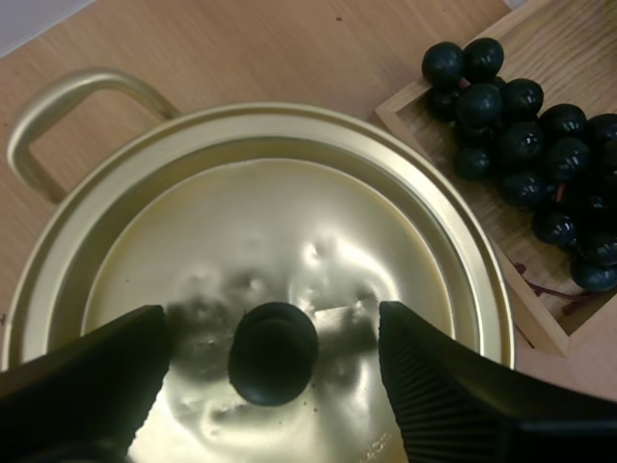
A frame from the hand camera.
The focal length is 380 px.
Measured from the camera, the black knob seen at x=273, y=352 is 4.0 inches away.
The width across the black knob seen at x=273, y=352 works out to 0.9 inches.
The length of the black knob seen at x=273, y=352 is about 1.3 inches.
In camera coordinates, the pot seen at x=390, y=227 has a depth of 5.5 inches.
